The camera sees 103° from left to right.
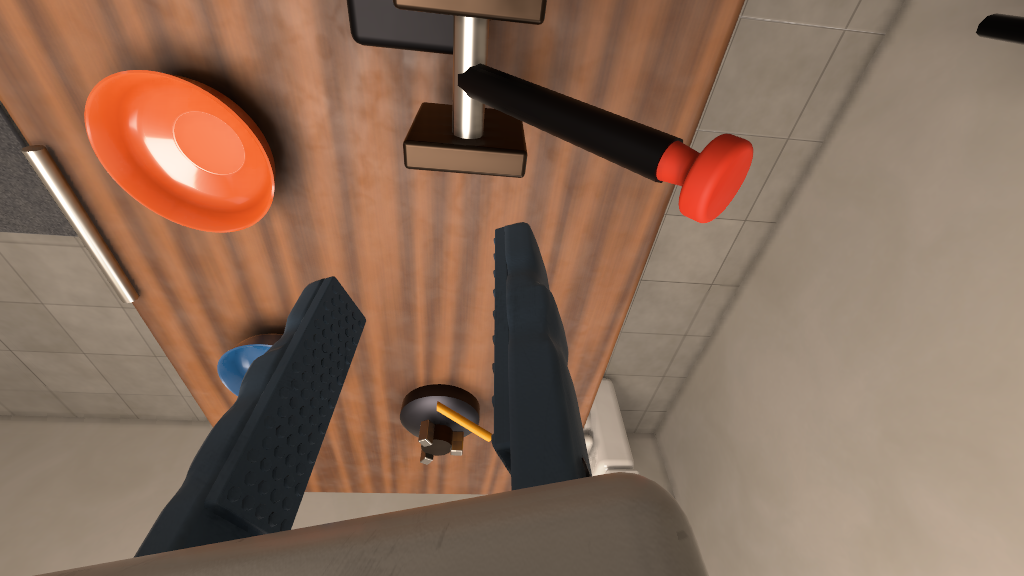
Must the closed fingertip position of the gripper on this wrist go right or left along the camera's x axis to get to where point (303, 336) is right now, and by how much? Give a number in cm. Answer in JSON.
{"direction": "left", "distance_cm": 5.6}

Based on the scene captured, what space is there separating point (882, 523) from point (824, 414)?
0.296 metres

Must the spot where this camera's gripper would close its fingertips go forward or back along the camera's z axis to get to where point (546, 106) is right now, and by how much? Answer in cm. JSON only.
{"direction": "forward", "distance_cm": 12.5}

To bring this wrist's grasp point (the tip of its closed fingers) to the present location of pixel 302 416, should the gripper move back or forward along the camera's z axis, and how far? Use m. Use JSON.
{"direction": "back", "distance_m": 0.028}

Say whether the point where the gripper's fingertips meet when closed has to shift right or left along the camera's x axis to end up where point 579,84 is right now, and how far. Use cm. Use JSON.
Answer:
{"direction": "right", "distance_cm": 7.5}

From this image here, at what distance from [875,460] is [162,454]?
9.484 ft

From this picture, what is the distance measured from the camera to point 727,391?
1749mm

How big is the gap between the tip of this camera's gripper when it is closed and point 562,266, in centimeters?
46.2

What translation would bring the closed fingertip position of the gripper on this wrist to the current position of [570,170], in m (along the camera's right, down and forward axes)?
(0.074, -0.132, 0.363)

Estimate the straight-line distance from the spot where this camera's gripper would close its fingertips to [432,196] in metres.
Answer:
0.405

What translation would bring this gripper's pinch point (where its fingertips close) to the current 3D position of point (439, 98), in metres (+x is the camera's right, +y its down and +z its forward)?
(-0.075, -0.193, 0.307)

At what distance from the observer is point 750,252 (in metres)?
1.601

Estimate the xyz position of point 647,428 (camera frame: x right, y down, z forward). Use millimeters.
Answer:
(784, 813, 2382)

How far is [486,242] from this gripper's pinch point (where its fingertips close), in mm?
430

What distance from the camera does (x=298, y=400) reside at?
108 millimetres

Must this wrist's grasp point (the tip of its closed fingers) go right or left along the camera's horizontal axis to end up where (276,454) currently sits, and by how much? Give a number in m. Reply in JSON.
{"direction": "left", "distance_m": 0.052}

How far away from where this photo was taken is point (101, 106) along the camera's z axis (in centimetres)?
39.5

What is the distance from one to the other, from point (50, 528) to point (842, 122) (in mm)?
3396

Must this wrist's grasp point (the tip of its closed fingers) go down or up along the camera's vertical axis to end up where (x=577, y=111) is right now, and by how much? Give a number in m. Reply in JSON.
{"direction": "up", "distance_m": 0.096}

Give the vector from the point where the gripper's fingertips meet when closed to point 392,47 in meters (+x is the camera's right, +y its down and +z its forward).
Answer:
(-0.105, -0.206, 0.235)
